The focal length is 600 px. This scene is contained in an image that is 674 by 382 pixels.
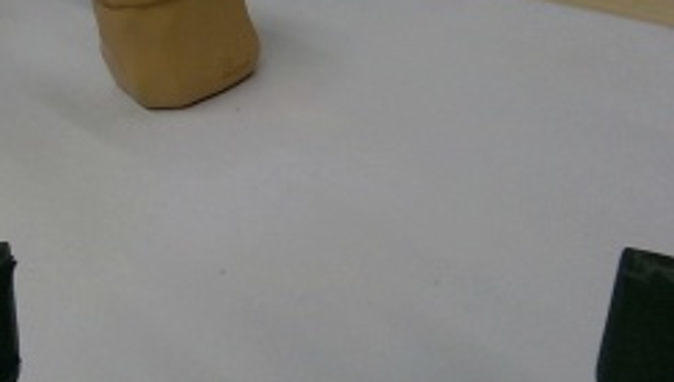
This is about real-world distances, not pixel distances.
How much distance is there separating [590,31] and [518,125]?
0.107 meters

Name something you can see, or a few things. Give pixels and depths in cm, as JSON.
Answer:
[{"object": "small tan pouch-shaped holder", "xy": [171, 12], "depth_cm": 27.5}]

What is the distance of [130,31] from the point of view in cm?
27.7

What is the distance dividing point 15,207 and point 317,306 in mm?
146

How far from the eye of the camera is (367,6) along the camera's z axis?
393 millimetres

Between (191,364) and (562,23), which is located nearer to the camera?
(191,364)

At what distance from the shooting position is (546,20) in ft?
1.222

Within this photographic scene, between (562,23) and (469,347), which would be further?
(562,23)

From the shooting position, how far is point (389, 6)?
0.392 m

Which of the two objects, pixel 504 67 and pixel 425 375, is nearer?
pixel 425 375

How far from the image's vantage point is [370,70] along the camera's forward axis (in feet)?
1.097

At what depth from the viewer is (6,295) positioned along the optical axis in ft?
0.254

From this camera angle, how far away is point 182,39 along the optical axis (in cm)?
28.5

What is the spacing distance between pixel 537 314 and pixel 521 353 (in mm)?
17

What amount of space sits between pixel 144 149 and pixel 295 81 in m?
0.092

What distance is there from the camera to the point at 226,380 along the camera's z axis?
0.187m

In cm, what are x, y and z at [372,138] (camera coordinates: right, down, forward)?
(1.6, -2.4, 28.6)

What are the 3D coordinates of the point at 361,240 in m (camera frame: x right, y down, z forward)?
(0.009, 0.019, 0.235)
